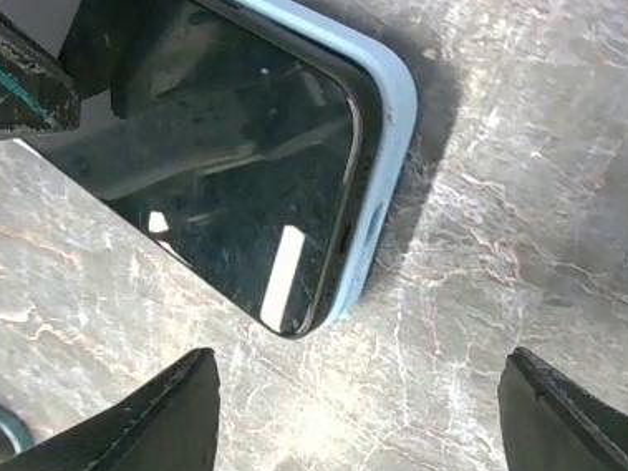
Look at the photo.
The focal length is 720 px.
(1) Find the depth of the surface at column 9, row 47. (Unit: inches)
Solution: From the lens, the surface at column 9, row 47 is about 6.8 inches away.
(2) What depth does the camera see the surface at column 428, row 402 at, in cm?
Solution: Relative to the camera, the surface at column 428, row 402 sits at a depth of 18.9 centimeters.
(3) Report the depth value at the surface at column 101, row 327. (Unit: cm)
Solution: In camera coordinates, the surface at column 101, row 327 has a depth of 26.9 centimeters.
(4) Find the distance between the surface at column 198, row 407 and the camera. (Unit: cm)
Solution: From the lens, the surface at column 198, row 407 is about 12.8 centimeters away.
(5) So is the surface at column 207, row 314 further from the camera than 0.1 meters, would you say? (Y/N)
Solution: Y.
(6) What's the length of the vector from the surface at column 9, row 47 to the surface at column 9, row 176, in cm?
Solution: The surface at column 9, row 47 and the surface at column 9, row 176 sit about 10.7 centimeters from each other.
